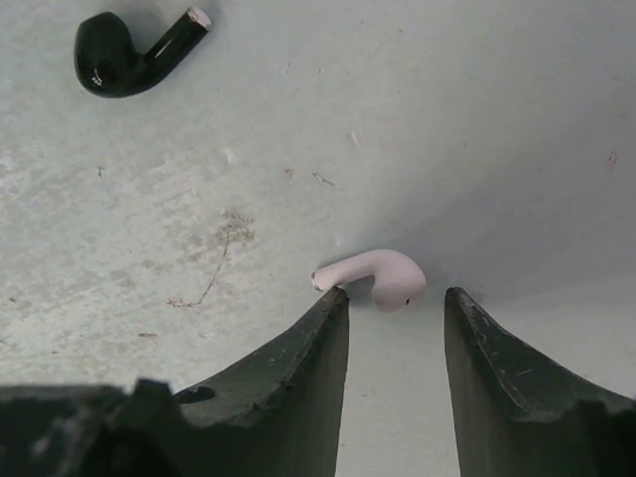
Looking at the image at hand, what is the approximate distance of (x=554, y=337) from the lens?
0.147 meters

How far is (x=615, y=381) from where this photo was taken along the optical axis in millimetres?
151

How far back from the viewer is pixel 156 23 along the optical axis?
0.124m

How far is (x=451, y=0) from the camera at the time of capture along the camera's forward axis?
110 mm

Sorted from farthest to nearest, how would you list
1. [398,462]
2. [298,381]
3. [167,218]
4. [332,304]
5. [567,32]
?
1. [398,462]
2. [167,218]
3. [332,304]
4. [567,32]
5. [298,381]

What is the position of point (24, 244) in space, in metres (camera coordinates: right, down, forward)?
(-0.085, 0.002, 0.164)

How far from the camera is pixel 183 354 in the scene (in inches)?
6.90

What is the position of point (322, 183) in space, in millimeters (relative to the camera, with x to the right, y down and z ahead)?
(2, -14, 137)

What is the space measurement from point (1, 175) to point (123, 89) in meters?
0.053

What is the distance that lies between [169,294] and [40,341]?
52mm

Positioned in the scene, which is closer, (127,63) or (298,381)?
(298,381)

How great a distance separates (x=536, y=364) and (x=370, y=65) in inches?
2.99

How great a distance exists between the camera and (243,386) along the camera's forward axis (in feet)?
0.265

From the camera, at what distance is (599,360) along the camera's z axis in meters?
0.148

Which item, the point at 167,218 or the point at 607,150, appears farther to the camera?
the point at 167,218

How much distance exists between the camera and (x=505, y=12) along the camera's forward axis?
0.108 meters

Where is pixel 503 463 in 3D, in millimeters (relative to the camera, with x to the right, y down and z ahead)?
(25, 30, 65)

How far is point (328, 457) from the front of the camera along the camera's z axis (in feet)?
0.373

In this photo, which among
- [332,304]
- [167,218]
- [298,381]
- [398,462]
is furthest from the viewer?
[398,462]

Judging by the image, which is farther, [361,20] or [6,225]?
[6,225]

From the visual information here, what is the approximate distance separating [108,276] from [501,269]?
0.116 m

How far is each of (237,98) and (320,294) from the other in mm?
60

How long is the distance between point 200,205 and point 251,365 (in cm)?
6.6
